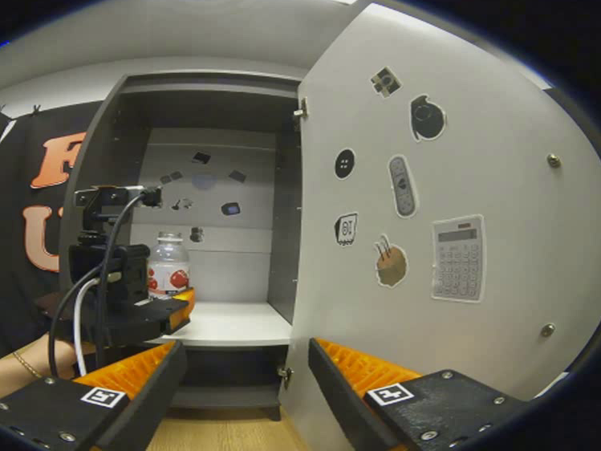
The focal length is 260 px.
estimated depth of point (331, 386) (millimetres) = 102
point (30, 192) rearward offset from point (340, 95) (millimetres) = 221
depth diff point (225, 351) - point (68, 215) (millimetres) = 384
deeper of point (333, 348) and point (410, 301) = point (410, 301)
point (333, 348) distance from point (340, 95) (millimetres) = 305
